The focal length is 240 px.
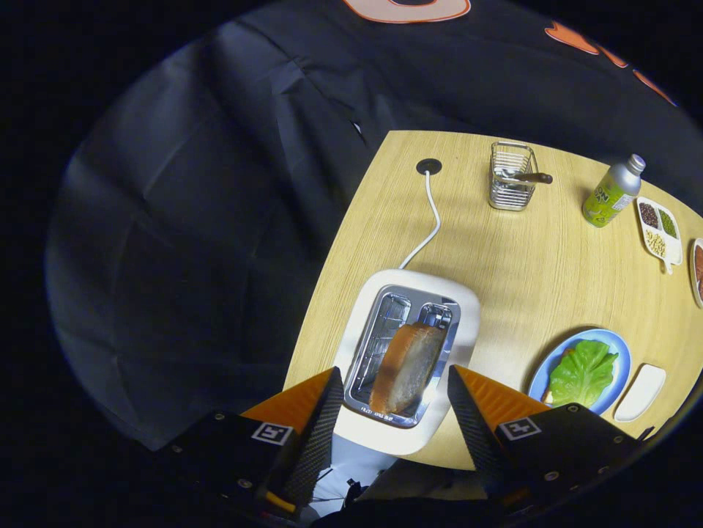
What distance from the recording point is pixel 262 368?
25.86 inches

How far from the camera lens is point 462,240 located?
382mm

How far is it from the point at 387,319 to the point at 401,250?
0.220 m

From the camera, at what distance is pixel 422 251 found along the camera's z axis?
408mm

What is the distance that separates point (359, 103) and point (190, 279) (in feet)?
2.548

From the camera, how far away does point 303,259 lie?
0.848m

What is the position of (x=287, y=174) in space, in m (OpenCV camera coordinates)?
(-0.226, -0.343, 0.743)

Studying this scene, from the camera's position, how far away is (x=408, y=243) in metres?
0.426

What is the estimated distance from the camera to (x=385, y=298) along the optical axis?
0.789ft

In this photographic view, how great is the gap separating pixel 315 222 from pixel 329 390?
83.0cm

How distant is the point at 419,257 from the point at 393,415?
0.976 ft

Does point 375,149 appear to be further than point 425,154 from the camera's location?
Yes

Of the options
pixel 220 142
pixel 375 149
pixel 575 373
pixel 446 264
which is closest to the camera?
pixel 575 373

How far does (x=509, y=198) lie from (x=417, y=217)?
17.6 centimetres

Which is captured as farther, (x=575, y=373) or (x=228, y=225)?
(x=228, y=225)

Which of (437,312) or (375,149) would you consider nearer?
(437,312)

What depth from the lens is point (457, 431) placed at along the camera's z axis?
26.7 cm

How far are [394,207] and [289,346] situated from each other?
62.6cm

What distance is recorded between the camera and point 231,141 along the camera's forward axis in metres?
0.518

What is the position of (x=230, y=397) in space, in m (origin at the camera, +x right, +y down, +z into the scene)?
(-0.372, 0.422, 0.523)

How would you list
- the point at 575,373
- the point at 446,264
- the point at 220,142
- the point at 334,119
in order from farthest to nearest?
the point at 334,119 > the point at 220,142 > the point at 446,264 > the point at 575,373

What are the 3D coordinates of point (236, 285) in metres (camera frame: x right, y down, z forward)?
(-0.322, 0.064, 0.615)

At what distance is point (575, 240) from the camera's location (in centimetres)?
28.0
